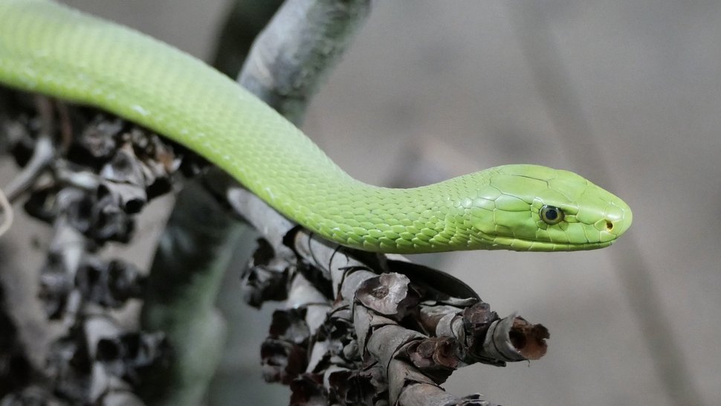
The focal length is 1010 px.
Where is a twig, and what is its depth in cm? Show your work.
Position in the image: (383, 320)
Edges: (233, 207), (537, 358)
Size in pixels = sqrt((537 - 233)^2 + (358 - 207)^2) = 339 px
Actual size ≈ 9.2 cm
Distance = focal length * actual size / size in pixels = 1010 * 9.2 / 339 = 27.4 cm
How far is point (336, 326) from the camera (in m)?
0.292
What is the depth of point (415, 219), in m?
0.328
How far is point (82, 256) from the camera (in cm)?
38.7
